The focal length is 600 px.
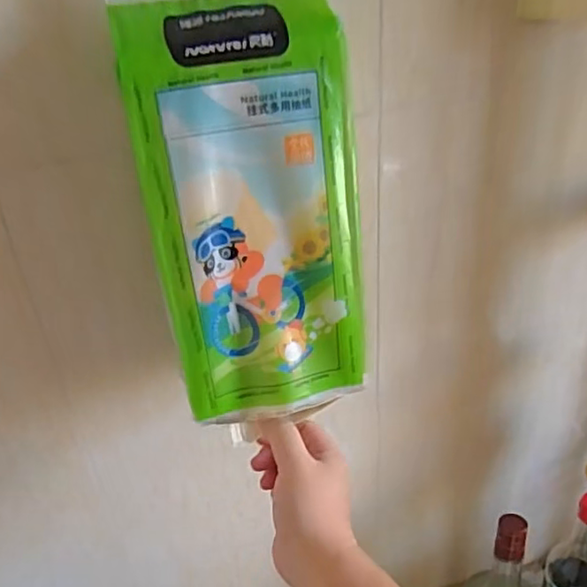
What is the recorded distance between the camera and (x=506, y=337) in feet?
2.110

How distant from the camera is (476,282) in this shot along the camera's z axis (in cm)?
60.4

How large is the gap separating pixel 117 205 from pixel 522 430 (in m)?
0.525

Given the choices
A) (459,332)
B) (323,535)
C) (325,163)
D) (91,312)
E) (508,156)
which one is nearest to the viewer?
(323,535)

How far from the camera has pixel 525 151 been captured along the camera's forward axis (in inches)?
22.12

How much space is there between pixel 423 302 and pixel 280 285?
0.211m

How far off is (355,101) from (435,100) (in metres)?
0.067

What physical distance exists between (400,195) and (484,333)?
19.1 centimetres

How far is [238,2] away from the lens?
40.7 cm

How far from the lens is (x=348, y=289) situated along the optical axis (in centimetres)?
43.6

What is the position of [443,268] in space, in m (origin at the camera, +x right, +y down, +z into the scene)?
(0.141, -0.020, 0.583)

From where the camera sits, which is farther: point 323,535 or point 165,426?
point 165,426

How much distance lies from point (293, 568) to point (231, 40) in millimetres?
336

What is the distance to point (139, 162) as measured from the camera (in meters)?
0.381

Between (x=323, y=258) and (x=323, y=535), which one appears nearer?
(x=323, y=535)

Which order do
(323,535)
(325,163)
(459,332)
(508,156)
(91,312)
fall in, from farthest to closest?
(459,332), (508,156), (91,312), (325,163), (323,535)

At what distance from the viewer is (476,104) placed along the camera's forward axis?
1.740 ft

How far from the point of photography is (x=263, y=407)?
433 mm

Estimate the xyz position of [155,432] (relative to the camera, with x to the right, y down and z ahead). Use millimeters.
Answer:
(-138, 139, 571)

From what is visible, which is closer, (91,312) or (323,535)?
(323,535)

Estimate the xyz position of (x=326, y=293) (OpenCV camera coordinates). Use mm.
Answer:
(23, 2, 433)

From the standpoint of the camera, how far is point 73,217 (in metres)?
0.476

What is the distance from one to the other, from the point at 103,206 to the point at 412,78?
0.858 ft
